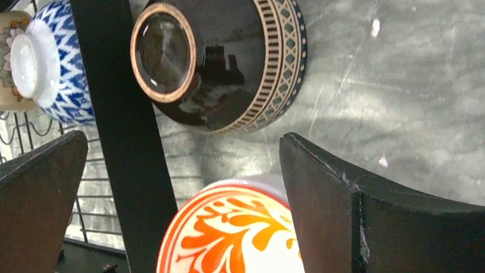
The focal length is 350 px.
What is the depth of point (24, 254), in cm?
9.7
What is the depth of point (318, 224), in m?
0.10
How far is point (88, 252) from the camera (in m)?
0.33
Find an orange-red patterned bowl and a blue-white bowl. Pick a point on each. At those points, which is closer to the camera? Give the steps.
Orange-red patterned bowl: pixel (230, 247), depth ≈ 20.6 cm
Blue-white bowl: pixel (45, 57), depth ≈ 25.0 cm
Comparison: 20.6 < 25.0
Answer: orange-red patterned bowl
